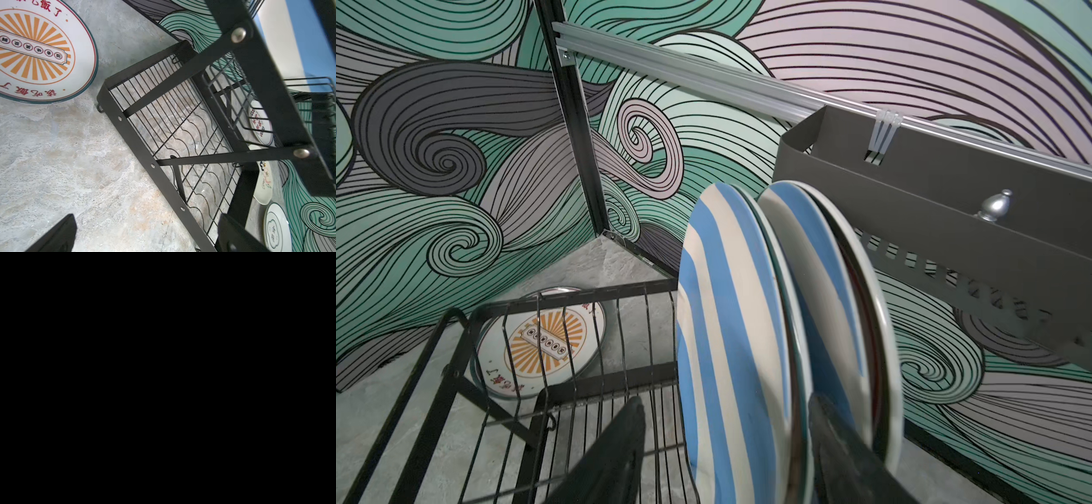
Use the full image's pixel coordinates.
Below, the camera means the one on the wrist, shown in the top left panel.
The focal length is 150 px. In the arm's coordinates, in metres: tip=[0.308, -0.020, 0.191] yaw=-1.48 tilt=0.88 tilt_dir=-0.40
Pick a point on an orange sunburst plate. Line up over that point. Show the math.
Orange sunburst plate: at (25, 45)
Spot straight below the gripper: (90, 196)
Error right in the picture ≈ -0.125 m
Error up in the picture ≈ 0.224 m
Picture right, in the arm's axes = (cos(yaw), sin(yaw)) = (cos(-1.48), sin(-1.48)) = (0.091, -0.996)
Picture up, in the arm's axes = (-sin(yaw), cos(yaw)) = (0.996, 0.091)
Move = error right × picture right + error up × picture up = -0.125 × (0.091, -0.996) + 0.224 × (0.996, 0.091) = (0.212, 0.145) m
Target = tip + move = (0.308, -0.020) + (0.212, 0.145) = (0.520, 0.125) m
Length of the move = √(0.212² + 0.145²) = 0.257 m
Lined up before the move (within 0.02 m)? 0.257 ≥ 0.02, so no
